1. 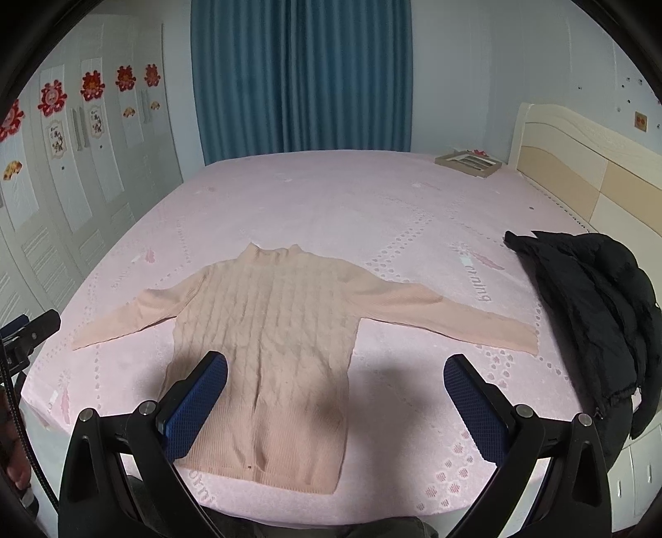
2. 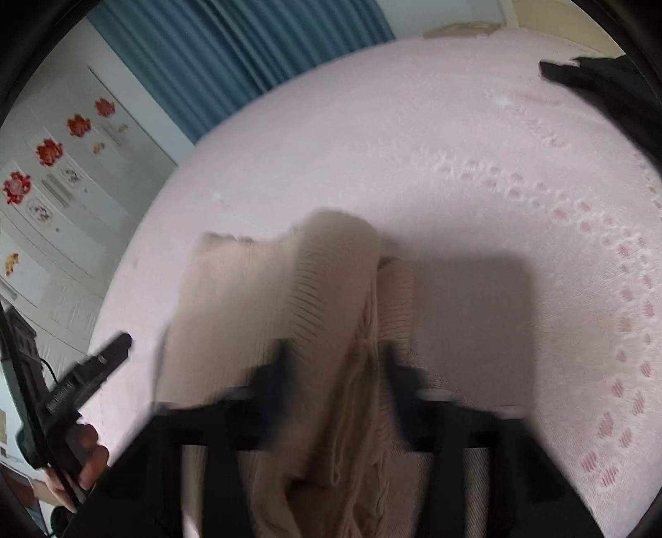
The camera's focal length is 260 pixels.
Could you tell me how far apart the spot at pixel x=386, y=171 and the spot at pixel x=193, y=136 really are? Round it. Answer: 230 centimetres
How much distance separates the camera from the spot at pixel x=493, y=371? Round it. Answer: 13 centimetres
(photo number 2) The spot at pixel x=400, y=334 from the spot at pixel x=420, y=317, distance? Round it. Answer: 2 centimetres
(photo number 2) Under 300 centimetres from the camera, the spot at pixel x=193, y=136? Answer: Yes
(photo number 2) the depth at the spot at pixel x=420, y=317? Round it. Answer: 17 centimetres
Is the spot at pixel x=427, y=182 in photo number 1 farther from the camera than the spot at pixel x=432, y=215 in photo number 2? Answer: Yes
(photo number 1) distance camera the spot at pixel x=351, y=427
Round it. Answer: 32 centimetres
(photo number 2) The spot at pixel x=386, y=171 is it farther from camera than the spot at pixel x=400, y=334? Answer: Yes
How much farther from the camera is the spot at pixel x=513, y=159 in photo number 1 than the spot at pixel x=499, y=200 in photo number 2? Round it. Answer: 119 centimetres
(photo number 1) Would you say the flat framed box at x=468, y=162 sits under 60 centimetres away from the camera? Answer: No
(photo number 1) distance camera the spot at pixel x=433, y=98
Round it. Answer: 167 centimetres
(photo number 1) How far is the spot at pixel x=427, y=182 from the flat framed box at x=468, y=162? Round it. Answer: 57 centimetres
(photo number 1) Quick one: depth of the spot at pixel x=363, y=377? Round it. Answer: 38 centimetres
